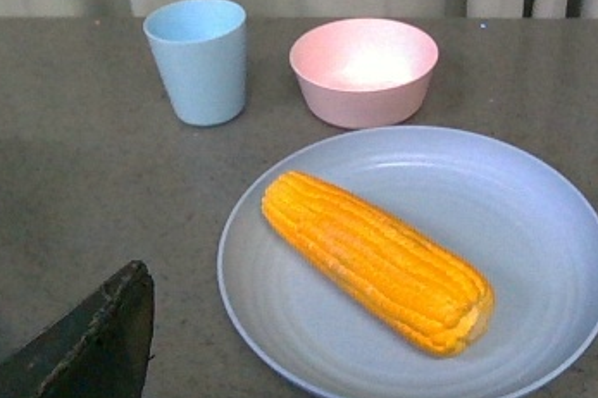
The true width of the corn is 5 cm.
